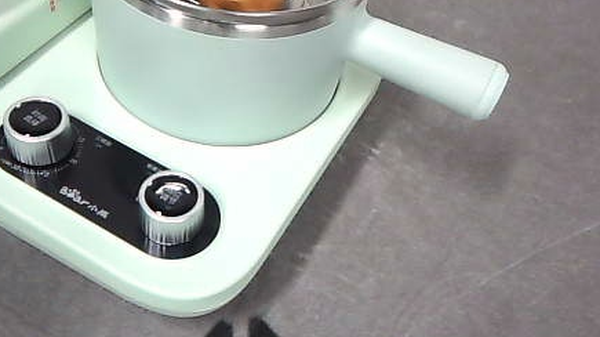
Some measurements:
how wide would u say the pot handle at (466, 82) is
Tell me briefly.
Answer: I'd put it at 2.8cm.
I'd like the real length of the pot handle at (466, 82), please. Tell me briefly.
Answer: Looks like 8.0cm.
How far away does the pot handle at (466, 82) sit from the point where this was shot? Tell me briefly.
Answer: Its depth is about 31.7cm.
